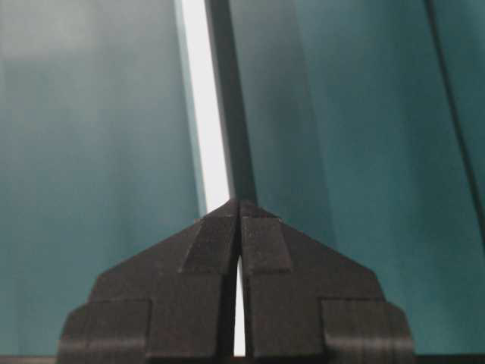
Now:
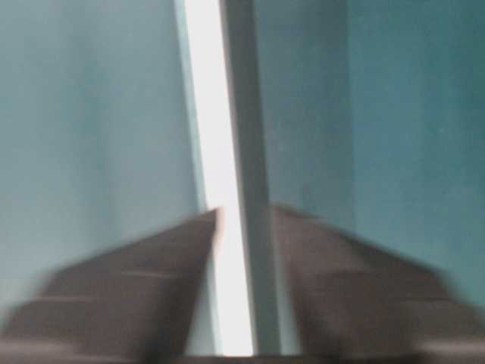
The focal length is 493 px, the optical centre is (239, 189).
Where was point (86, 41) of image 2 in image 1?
[128, 144]
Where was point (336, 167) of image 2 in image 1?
[322, 228]
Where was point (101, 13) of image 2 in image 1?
[140, 124]
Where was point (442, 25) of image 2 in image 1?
[390, 116]
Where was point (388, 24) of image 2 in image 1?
[350, 119]
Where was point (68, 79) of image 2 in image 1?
[112, 172]
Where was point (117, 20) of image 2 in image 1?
[151, 129]
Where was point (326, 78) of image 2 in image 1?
[307, 159]
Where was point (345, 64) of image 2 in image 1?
[321, 148]
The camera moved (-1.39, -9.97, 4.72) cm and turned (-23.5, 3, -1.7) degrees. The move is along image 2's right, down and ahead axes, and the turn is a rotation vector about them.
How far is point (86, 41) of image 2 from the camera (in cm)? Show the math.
Same point in image 1: (128, 144)
Lens distortion: small
Without the rotation = (128, 144) rotated by (23.5, -3, 1.7) degrees = (88, -88)
Disparity in y = -88 − 41 = -129 px
Pixels from centre = -88 − 189 = -277 px
Depth = (focal length × move down − pixels from centre × move ahead) / disparity = (493 × (-9.97) − (-277) × 4.72) / (-129) = (-4915.21 − (-1307.44)) / (-129) = -3607.77 / (-129) = 28.0 cm
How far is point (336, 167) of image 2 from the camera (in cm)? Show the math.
Same point in image 1: (322, 228)
Lens distortion: small
Without the rotation = (322, 228) rotated by (23.5, -3, 1.7) degrees = (301, 22)
Disparity in y = 22 − 167 = -145 px
Pixels from centre = 22 − 189 = -167 px
Depth = (focal length × move down − pixels from centre × move ahead) / disparity = (493 × (-9.97) − (-167) × 4.72) / (-145) = (-4915.21 − (-788.24)) / (-145) = -4126.97 / (-145) = 28.5 cm
